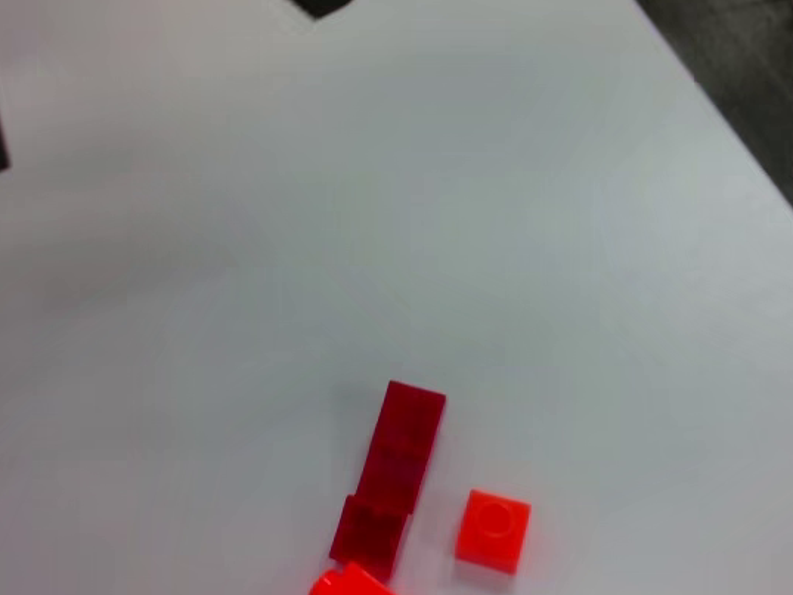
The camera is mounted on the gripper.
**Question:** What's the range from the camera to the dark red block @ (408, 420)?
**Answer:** Roughly 22.9 cm from the viewpoint.

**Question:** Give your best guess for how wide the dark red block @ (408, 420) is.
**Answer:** Maybe 1.5 cm.

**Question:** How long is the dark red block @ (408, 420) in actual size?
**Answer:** About 3.1 cm.

